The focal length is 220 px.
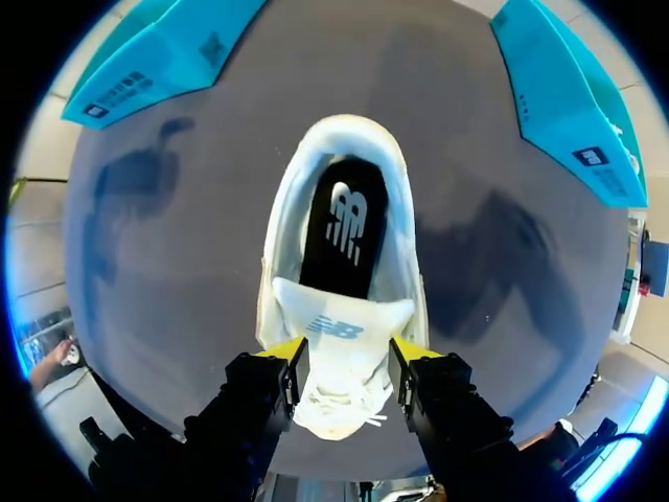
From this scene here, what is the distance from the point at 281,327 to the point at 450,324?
190 millimetres

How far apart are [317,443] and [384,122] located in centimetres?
43.3

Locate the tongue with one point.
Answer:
(340, 324)

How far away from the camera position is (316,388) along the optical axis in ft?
0.452

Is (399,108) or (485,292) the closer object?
(399,108)

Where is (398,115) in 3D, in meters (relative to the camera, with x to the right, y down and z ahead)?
(0.051, -0.148, 0.192)

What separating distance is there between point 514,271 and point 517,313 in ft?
0.205

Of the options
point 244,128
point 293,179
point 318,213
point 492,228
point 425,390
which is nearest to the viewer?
point 425,390

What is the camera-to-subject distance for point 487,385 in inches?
9.53

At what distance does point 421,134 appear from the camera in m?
0.195

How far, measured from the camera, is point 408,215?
120mm

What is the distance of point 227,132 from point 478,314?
0.355 metres

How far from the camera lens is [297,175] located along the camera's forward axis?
0.113m

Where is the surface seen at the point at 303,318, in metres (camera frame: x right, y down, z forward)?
(-0.025, 0.033, 0.113)

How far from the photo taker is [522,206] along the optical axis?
209 mm

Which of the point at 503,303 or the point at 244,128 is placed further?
the point at 503,303

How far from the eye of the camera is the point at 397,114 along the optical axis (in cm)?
19.2

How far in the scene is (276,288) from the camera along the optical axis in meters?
0.111
